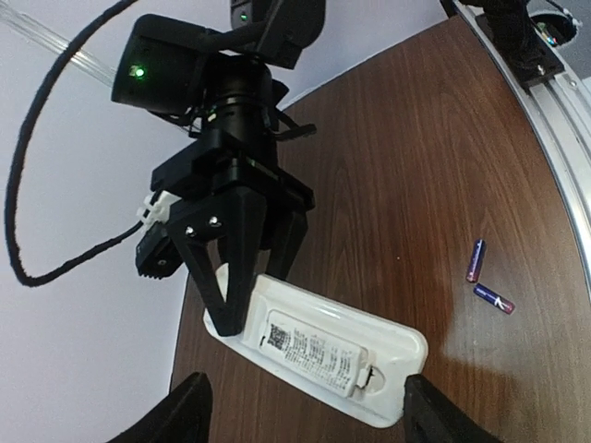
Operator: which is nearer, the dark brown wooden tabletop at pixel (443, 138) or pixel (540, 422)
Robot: pixel (540, 422)
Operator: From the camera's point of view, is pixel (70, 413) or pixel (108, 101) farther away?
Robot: pixel (108, 101)
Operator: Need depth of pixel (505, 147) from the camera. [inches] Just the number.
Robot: 11.8
